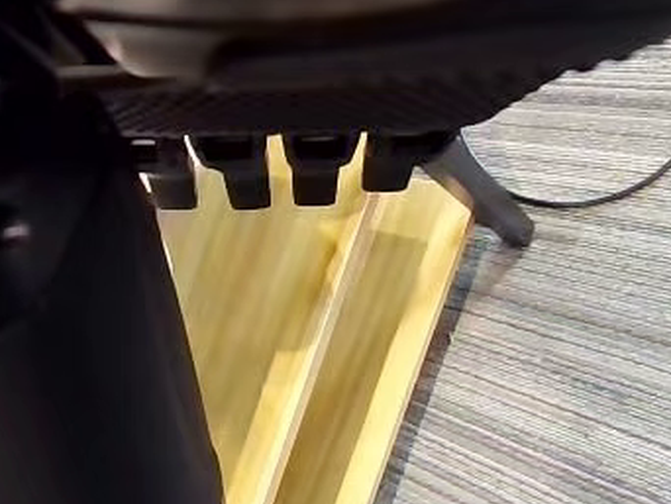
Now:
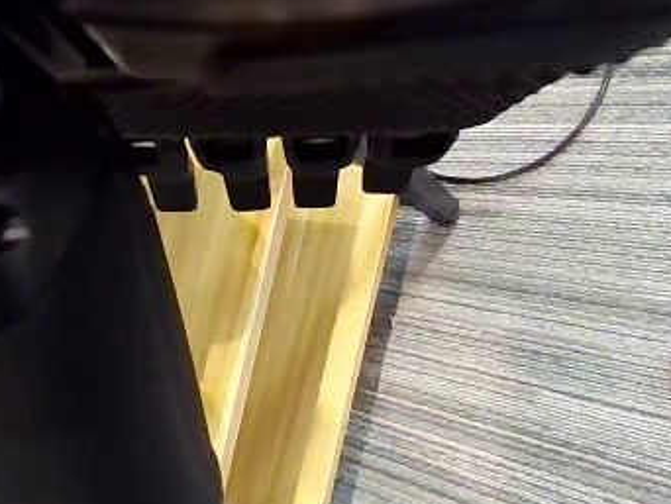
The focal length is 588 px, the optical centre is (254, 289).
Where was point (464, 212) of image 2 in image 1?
[538, 236]
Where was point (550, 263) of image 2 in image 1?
[623, 298]
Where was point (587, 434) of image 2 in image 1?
[641, 474]
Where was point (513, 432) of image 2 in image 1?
[564, 463]
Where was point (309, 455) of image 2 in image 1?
[355, 461]
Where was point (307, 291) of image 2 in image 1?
[370, 300]
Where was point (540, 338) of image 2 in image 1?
[603, 372]
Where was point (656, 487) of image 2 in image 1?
out of view
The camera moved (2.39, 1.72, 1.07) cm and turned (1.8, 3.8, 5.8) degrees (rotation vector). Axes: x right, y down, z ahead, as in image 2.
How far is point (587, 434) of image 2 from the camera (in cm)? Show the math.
Same point in image 1: (641, 474)
Lens distortion: small
Without the rotation = (641, 474) rotated by (-1.8, -3.8, -5.8) degrees = (607, 449)
Parallax in x = 607 - 587 = 20 px
Pixels from centre = 607 - 254 = 353 px
Depth = (focal length * move right - pixels from centre * move ahead) / parallax = (588 * 2.39 - 353 * 1.07) / 20 = (1405.32 - 377.71) / 20 = 1027.61 / 20 = 51.4 cm
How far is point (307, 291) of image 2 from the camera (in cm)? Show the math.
Same point in image 1: (370, 300)
Lens distortion: small
Without the rotation = (370, 300) rotated by (-1.8, -3.8, -5.8) degrees = (332, 309)
Parallax in x = 332 - 307 = 25 px
Pixels from centre = 332 - 254 = 78 px
Depth = (focal length * move right - pixels from centre * move ahead) / parallax = (588 * 2.39 - 78 * 1.07) / 25 = (1405.32 - 83.46) / 25 = 1321.86 / 25 = 52.9 cm
